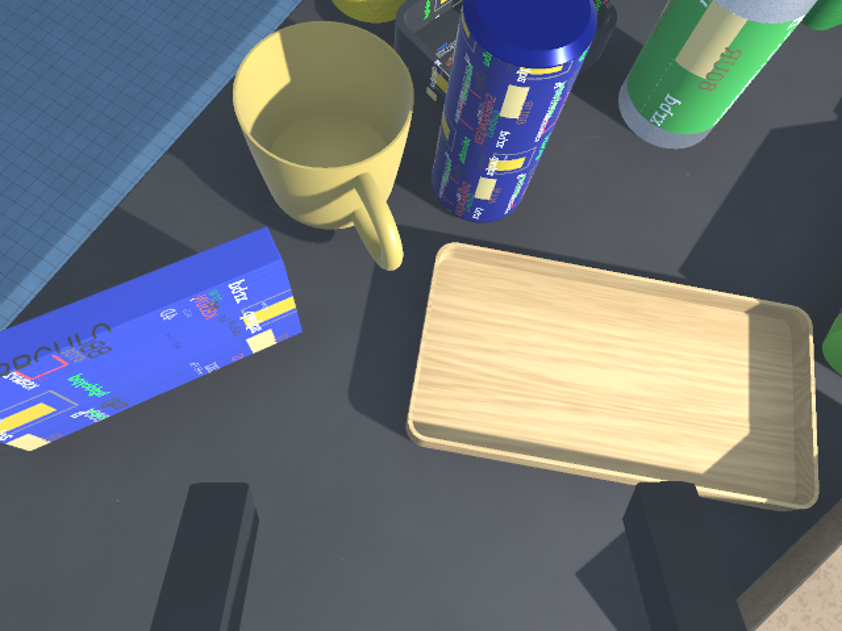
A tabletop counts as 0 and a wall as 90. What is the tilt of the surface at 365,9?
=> around 90 degrees
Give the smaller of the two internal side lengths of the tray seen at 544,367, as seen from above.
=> around 4.0 inches
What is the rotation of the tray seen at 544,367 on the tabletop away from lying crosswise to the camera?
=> around 9 degrees
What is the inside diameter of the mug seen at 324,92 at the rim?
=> around 3.2 inches
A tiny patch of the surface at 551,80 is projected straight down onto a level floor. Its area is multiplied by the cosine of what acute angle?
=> around 90 degrees
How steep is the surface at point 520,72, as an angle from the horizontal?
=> around 89 degrees
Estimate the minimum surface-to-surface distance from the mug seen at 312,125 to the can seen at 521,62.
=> around 0.6 inches
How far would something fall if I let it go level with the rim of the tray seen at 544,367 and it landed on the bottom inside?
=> around 0.6 inches
